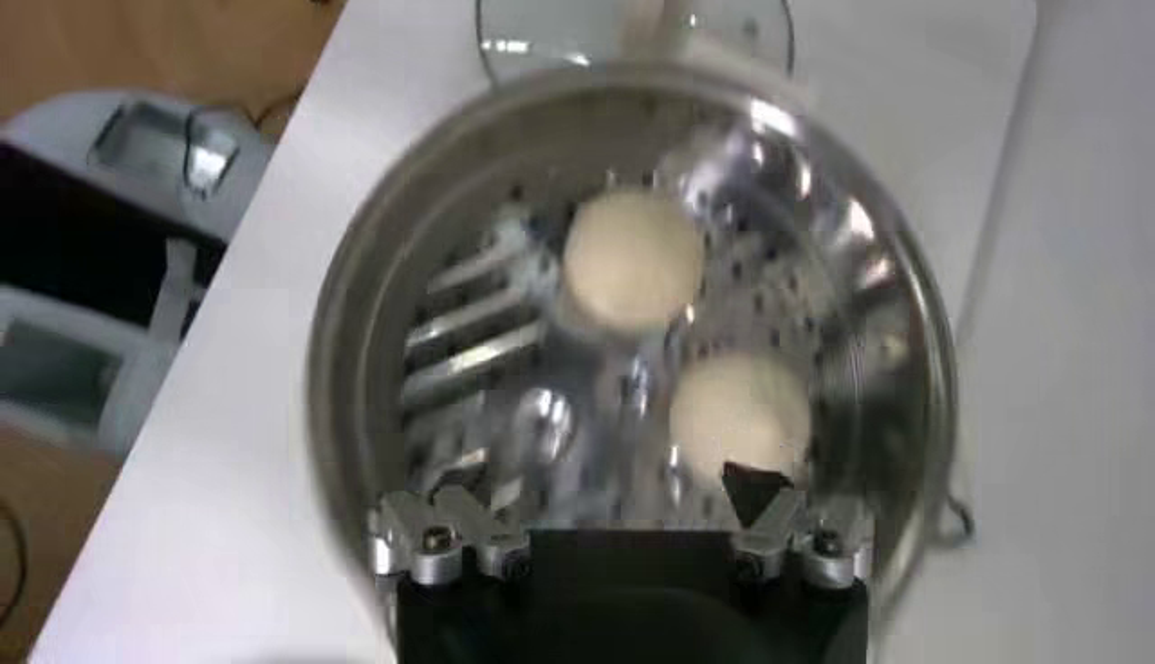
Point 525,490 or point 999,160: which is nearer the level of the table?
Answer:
point 999,160
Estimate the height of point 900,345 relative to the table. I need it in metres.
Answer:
0.200
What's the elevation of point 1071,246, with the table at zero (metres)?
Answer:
0.040
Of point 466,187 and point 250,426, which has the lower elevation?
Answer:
point 250,426
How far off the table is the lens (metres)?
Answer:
0.472
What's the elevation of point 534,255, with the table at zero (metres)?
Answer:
0.148
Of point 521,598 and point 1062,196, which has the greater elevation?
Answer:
point 521,598
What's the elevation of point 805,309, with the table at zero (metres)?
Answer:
0.148
